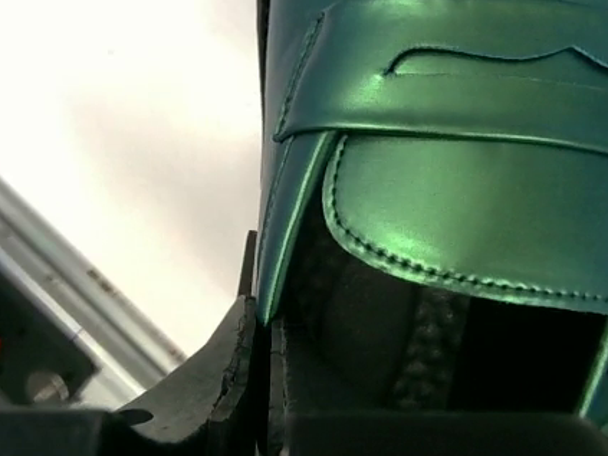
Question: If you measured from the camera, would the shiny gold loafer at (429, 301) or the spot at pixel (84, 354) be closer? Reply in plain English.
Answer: I can't answer that: there isn't a shiny gold loafer in the photo.

